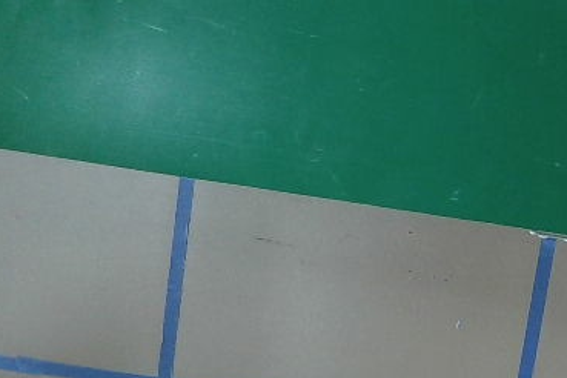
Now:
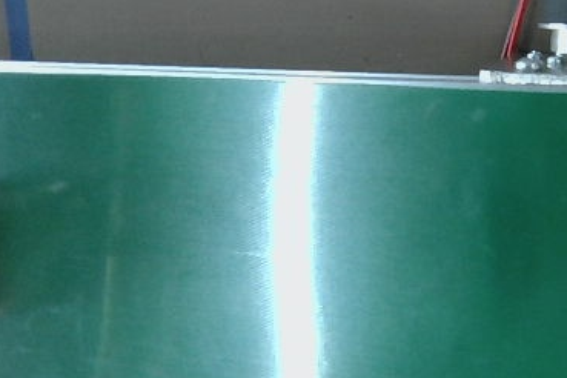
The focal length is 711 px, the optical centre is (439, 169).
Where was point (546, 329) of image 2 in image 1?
[558, 86]
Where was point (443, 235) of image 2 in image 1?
[514, 34]
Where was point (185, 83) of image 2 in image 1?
out of view
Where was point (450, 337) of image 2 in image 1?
[510, 88]
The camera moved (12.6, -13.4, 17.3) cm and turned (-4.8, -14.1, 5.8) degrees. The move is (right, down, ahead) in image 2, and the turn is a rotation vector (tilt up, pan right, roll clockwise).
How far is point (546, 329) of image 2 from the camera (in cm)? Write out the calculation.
In image 1: (558, 86)
Lens distortion: small
Without the rotation = (558, 86) rotated by (4.8, 14.1, -5.8) degrees = (739, -6)
Parallax in y = -6 - 329 = -335 px
Pixels from centre = -6 - 169 = -175 px
Depth = (focal length * move down - pixels from centre * move ahead) / parallax = (711 * (-13.4) - (-175) * 17.3) / (-335) = (-9527.4 - (-3027.5)) / (-335) = -6499.9 / (-335) = 19.4 cm
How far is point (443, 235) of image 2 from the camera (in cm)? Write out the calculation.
In image 1: (514, 34)
Lens distortion: small
Without the rotation = (514, 34) rotated by (4.8, 14.1, -5.8) degrees = (684, -56)
Parallax in y = -56 - 235 = -291 px
Pixels from centre = -56 - 169 = -225 px
Depth = (focal length * move down - pixels from centre * move ahead) / parallax = (711 * (-13.4) - (-225) * 17.3) / (-291) = (-9527.4 - (-3892.5)) / (-291) = -5634.9 / (-291) = 19.4 cm
